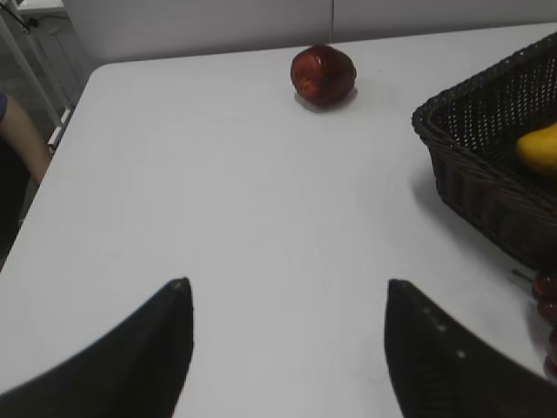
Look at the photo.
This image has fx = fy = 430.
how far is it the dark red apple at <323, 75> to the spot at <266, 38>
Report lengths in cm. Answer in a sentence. The distance separating the dark red apple at <323, 75> and the spot at <266, 38> is roughly 22.0 centimetres.
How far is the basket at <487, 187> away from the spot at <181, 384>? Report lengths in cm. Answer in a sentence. The estimated distance from the spot at <181, 384> to the basket at <487, 187> is 30.1 centimetres.
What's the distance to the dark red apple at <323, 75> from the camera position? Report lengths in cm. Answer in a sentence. Measured from the camera, the dark red apple at <323, 75> is 55.2 centimetres away.
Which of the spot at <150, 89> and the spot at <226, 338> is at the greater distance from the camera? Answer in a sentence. Of the spot at <150, 89> and the spot at <226, 338>, the camera is farther from the spot at <150, 89>.
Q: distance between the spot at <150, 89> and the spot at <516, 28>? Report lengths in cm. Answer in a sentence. Between the spot at <150, 89> and the spot at <516, 28>, the distance is 57.9 centimetres.
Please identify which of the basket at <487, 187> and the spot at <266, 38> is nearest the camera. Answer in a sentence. Of the basket at <487, 187> and the spot at <266, 38>, the shallower in depth is the basket at <487, 187>.
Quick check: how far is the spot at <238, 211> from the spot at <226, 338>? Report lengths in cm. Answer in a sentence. Between the spot at <238, 211> and the spot at <226, 338>, the distance is 14.4 centimetres.
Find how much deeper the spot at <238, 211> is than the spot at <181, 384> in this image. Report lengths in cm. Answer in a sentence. Behind the spot at <181, 384>, at a greater camera distance, sits the spot at <238, 211>, by 36.0 centimetres.
